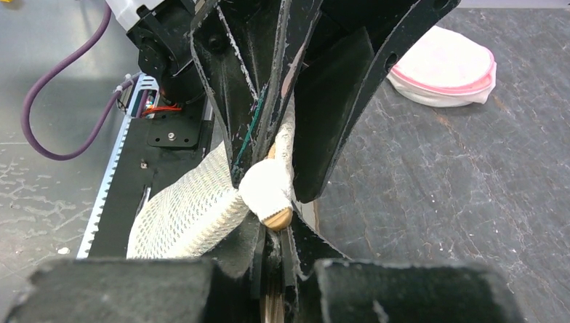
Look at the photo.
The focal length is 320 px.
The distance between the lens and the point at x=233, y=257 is 77 mm.
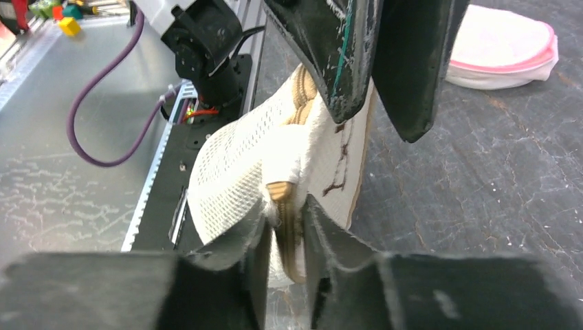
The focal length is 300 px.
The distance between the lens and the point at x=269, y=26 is 559 mm.
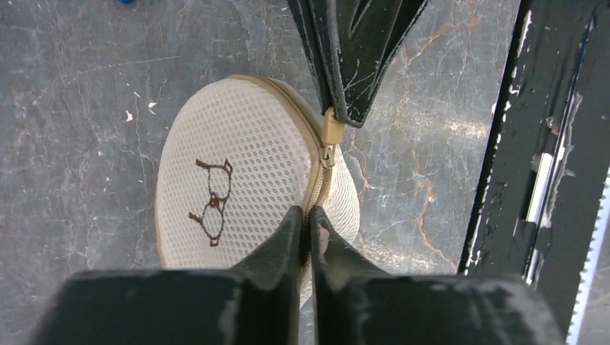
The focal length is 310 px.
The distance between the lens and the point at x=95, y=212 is 303 mm.
